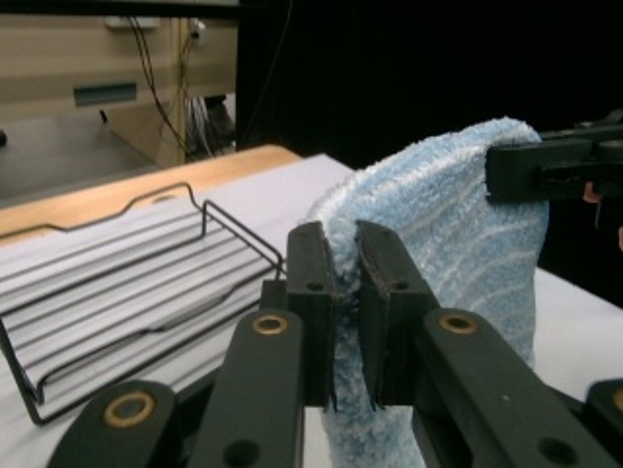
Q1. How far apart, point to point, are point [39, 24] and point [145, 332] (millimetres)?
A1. 1262 mm

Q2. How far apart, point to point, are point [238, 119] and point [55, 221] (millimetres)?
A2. 1136 mm

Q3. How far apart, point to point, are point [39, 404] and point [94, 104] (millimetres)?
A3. 1369 mm

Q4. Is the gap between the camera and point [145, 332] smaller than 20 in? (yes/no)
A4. yes

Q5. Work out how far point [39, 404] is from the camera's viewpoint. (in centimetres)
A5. 25.1 cm

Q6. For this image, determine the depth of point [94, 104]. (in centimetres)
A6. 137.7 cm

